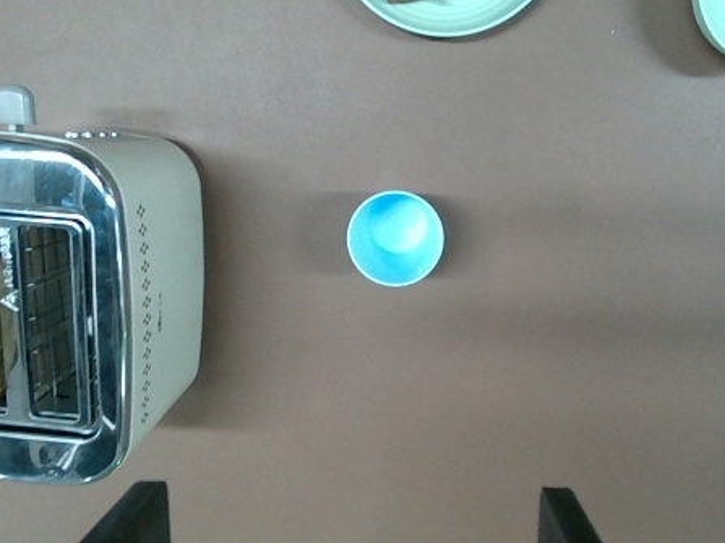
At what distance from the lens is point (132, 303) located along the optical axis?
444 millimetres

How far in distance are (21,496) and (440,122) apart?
23.03 inches

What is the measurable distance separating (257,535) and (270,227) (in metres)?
0.332

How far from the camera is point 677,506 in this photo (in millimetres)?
620

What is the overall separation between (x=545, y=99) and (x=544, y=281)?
0.540 feet

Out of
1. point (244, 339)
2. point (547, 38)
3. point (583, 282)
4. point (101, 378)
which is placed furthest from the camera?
point (244, 339)

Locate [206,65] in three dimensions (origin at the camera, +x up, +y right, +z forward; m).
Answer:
(0.183, -0.137, 0.567)

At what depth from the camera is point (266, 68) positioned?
1.848 feet

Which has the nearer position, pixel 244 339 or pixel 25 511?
pixel 244 339

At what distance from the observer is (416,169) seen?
0.572 metres

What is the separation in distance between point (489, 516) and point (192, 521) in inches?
12.36

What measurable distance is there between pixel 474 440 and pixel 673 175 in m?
0.314

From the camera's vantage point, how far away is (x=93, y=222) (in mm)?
420

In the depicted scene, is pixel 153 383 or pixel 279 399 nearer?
pixel 153 383

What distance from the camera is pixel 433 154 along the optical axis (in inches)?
22.32

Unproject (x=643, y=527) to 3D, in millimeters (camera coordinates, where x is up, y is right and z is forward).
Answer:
(-266, 291, 628)

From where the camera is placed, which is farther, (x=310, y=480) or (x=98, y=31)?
(x=310, y=480)

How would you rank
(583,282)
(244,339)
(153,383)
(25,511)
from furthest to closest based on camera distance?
1. (25,511)
2. (244,339)
3. (583,282)
4. (153,383)

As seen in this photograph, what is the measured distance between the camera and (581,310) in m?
0.585

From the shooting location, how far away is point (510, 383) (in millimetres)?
607

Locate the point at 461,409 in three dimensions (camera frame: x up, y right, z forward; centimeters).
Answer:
(-13.7, 9.9, 61.7)

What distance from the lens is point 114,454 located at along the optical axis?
1.524ft

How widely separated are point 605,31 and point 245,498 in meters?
0.569
